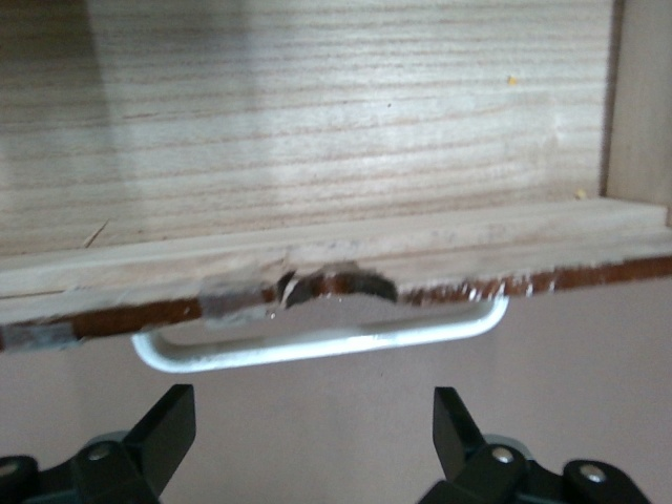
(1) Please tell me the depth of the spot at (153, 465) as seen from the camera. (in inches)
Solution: about 5 in
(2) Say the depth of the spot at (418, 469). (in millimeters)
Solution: about 369 mm
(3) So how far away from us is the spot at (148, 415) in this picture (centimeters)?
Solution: about 13 cm
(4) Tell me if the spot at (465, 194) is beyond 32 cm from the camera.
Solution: nope
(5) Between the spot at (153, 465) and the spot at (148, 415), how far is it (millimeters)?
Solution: about 15 mm
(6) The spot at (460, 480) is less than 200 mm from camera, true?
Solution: yep
